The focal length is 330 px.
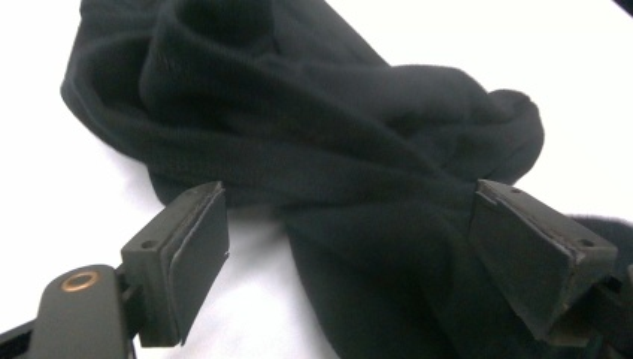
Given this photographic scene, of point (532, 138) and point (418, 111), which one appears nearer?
point (418, 111)

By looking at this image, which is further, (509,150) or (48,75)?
(509,150)

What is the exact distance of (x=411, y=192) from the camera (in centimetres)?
13.6

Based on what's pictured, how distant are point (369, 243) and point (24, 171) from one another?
13.8 cm

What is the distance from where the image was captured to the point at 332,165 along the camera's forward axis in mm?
127

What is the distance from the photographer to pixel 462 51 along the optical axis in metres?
0.242

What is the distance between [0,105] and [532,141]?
0.263m

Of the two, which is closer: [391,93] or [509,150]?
[391,93]

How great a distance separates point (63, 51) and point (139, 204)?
87 millimetres

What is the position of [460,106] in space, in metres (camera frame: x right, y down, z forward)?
(0.076, -0.038, 0.171)

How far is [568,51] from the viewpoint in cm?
28.5

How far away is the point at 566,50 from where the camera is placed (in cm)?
28.5

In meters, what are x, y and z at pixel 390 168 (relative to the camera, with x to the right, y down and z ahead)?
(0.031, -0.005, 0.137)

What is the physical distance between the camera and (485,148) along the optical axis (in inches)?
6.88

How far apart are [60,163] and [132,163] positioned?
0.026 m

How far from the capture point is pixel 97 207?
0.129 m

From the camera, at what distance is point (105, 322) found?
0.053 meters

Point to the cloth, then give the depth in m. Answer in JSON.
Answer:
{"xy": [336, 150], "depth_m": 0.133}
